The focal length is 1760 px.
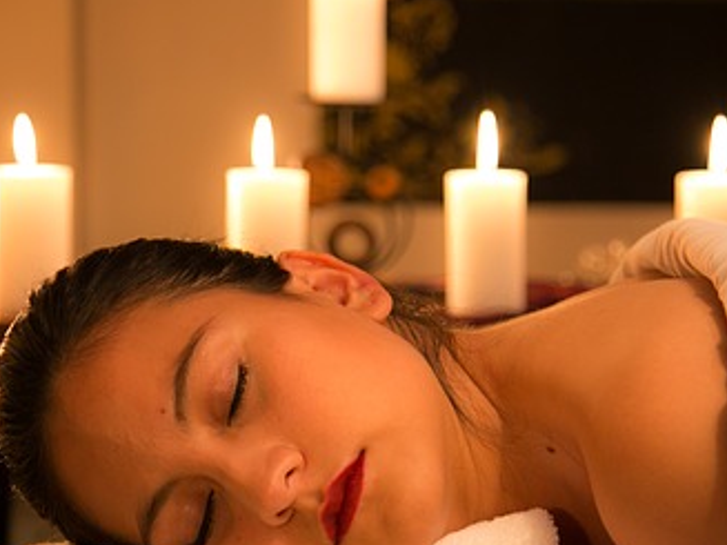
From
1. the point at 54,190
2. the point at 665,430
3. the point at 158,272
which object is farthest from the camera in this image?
the point at 54,190

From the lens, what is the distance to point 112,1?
7.84ft

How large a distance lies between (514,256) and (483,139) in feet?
0.44

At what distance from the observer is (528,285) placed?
205cm

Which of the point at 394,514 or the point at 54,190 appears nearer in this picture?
the point at 394,514

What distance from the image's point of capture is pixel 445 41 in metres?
2.45

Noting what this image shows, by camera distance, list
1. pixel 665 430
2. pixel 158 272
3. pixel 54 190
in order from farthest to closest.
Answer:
pixel 54 190, pixel 158 272, pixel 665 430

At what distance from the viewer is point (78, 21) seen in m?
2.38

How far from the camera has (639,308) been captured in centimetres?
113

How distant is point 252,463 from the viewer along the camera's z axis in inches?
42.9

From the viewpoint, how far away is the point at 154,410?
112 cm

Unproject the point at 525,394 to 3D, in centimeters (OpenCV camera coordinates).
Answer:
(11, 8, 121)

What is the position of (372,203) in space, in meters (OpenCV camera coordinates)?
(0.01, -0.10, 2.44)

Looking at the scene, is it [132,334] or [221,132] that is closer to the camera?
[132,334]

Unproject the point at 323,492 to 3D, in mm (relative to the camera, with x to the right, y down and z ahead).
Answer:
(-25, 136, 1089)

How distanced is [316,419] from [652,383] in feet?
0.70

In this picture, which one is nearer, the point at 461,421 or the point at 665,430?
the point at 665,430

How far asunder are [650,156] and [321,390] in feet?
4.73

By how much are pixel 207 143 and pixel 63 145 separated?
0.64 ft

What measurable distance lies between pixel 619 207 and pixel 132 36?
71cm

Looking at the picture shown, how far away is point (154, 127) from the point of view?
2.41 metres

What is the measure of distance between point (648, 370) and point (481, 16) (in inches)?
57.1

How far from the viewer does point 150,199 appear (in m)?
2.41
